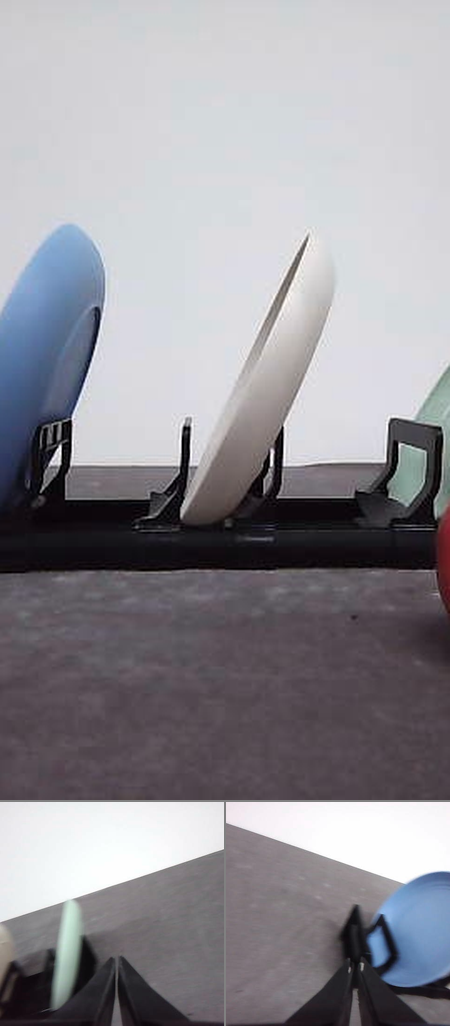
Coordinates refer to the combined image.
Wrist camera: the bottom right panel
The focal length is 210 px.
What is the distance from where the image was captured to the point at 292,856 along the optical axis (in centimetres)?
63.4

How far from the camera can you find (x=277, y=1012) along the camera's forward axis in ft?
0.87

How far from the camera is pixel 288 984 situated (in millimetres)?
298

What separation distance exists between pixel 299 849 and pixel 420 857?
415 millimetres

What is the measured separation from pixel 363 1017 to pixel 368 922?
0.40 m

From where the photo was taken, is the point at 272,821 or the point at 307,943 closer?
the point at 307,943

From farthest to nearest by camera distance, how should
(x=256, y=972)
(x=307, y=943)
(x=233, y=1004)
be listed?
1. (x=307, y=943)
2. (x=256, y=972)
3. (x=233, y=1004)

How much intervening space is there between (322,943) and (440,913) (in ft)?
0.68

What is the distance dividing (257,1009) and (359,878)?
1.651 feet

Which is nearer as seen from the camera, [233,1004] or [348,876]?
[233,1004]

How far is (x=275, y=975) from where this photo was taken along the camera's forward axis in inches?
11.92

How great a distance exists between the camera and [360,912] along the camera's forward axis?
362 mm

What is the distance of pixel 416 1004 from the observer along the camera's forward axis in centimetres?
34.5

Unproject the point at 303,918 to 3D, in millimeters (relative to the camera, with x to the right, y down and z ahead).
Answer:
(-68, 10, 421)

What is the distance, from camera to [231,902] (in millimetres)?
392

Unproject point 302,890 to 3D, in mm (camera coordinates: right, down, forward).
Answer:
(-83, -54, 503)

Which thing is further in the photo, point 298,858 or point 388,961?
point 298,858

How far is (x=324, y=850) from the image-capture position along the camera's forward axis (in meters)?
0.71

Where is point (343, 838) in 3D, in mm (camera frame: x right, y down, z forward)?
(19, -245, 684)

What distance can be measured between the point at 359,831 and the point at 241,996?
57.6 centimetres

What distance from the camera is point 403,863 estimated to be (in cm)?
73.9

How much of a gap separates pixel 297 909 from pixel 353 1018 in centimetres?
23.6

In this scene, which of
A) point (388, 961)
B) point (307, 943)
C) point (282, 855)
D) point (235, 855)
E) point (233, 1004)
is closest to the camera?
point (233, 1004)
